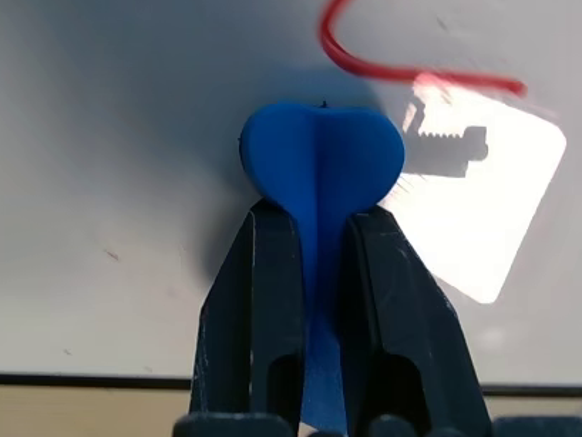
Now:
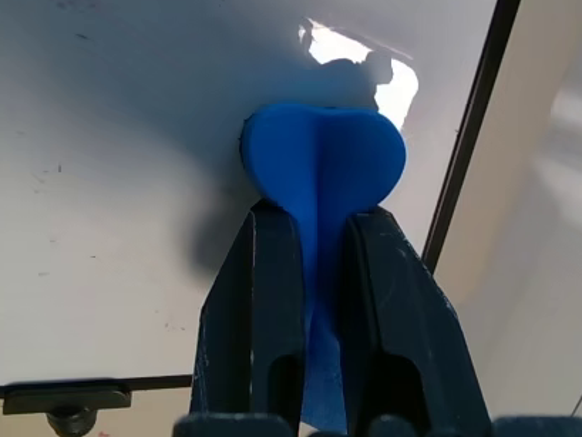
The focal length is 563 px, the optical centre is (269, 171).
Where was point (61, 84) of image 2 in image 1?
[299, 44]
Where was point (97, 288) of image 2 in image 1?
hidden
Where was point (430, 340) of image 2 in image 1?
on the gripper
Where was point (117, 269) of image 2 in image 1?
hidden
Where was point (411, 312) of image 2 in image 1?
on the gripper
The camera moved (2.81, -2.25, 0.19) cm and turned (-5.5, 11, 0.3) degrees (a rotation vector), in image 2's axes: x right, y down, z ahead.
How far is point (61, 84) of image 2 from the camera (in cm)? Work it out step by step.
Match in image 1: (299, 44)
Lens distortion: small
With the camera's turn undone = (299, 44) rotated by (5.5, -11, -0.3) degrees = (189, -16)
Shift in x = 189 − 61 = 128 px
Pixels from centre = 189 − 269 = -80 px
Depth = (focal length × move right − pixels from centre × move ahead) / shift = (563 × 2.81 − (-80) × 0.19) / 128 = (1582.03 − (-15.2)) / 128 = 1597.23 / 128 = 12.5 cm
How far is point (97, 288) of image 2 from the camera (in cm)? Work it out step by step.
Match in image 1: hidden, so can't triangulate
Depth ≈ 15.7 cm
